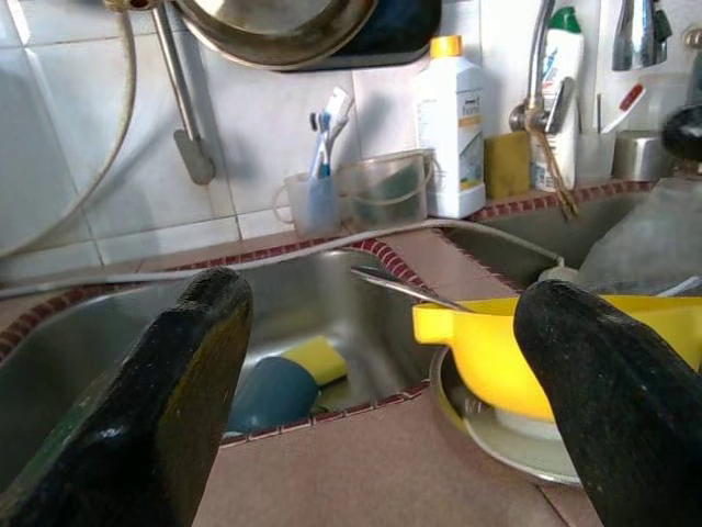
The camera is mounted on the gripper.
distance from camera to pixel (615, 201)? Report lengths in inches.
~26.4 in.

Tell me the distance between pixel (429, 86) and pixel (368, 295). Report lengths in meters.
~0.283 m.

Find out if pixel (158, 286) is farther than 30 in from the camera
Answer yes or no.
No.

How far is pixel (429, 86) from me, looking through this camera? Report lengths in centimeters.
~56.7 cm.

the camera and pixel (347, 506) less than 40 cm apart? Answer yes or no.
Yes.

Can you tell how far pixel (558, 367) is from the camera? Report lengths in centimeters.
~8.4 cm.

